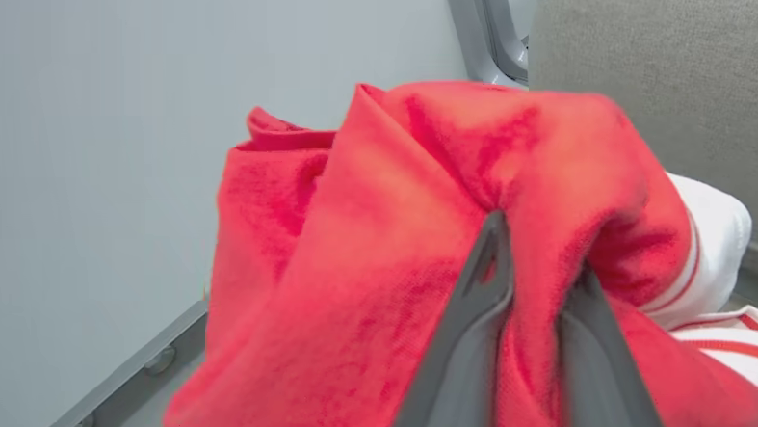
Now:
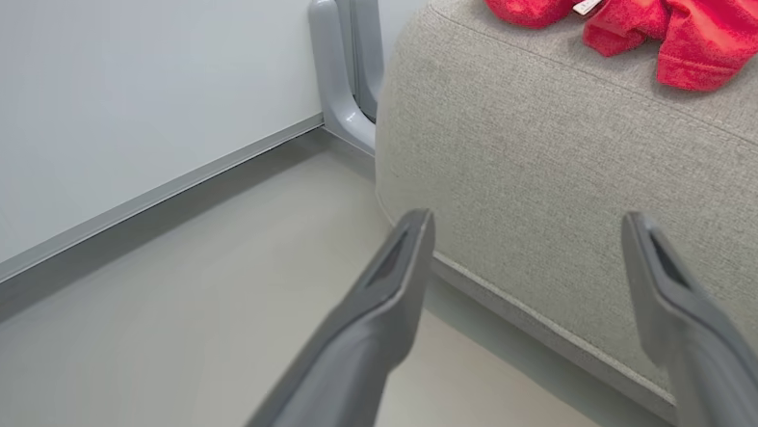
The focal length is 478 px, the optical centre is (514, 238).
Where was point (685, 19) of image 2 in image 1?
moved
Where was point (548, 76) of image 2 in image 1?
out of view
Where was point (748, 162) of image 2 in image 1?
out of view
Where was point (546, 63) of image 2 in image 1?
out of view
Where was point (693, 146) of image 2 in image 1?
out of view
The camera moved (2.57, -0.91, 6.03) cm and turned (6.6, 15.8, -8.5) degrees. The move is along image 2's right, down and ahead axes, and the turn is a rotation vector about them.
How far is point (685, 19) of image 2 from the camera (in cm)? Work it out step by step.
Match in image 1: it moved, so can't triangulate
Depth ≈ 27.7 cm
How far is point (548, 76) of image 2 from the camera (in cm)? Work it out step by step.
Match in image 1: out of view, so can't triangulate
Depth ≈ 31.4 cm
